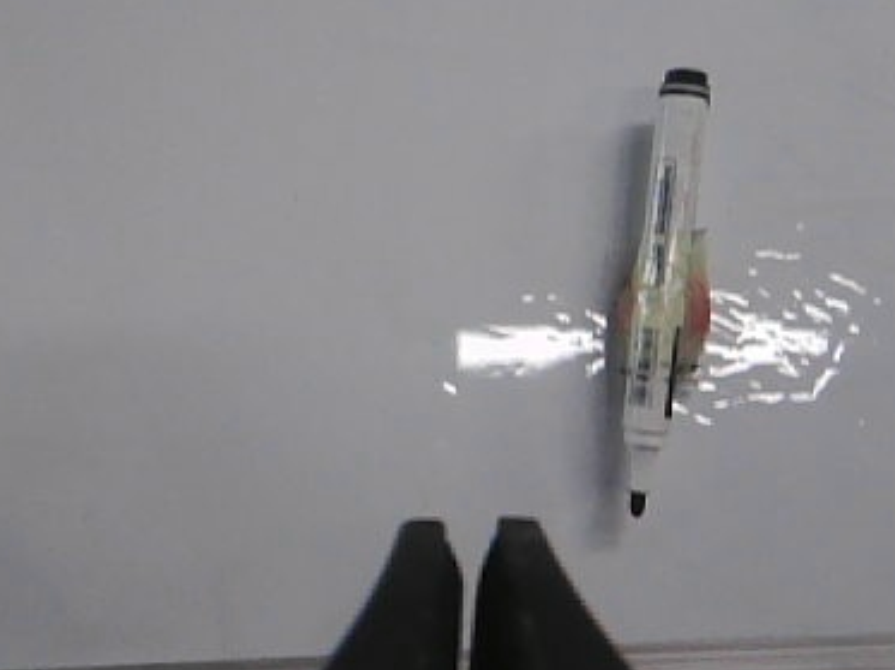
Taken left-right from the claw, the white marker is located 2.3 inches to the right.
Moving straight along its axis, the tool tip reaches the level of the white marker after 9.0 inches.
